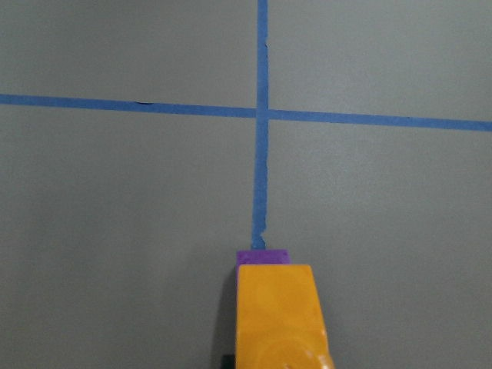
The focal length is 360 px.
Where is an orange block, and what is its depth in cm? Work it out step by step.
Pixel: (280, 330)
Opposite edges: (237, 316), (322, 316)
Span in pixels = 322 − 237 = 85 px
Physical span ≈ 3.6 cm
Depth = focal length × physical span ÷ span in pixels = 360 × 3.6 ÷ 85 = 15.2 cm
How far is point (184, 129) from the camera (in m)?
0.278
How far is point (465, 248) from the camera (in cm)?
24.1
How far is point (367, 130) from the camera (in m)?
0.285
